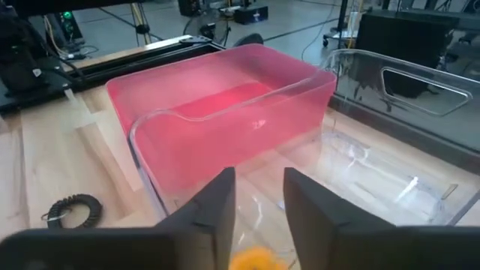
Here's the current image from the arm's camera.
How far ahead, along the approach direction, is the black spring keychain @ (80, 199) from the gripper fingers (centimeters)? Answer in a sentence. The fingertips would come level with the black spring keychain @ (80, 199) after a forward move of 11.2 cm.
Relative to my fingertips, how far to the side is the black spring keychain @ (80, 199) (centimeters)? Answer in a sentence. To be in line with the black spring keychain @ (80, 199), the fingertips should slide 17.2 cm left.
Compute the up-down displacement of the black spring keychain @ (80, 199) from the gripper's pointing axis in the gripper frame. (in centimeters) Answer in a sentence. The TCP, moving up or down in the tool frame to center on the black spring keychain @ (80, 199), needs to go 9.1 cm down.
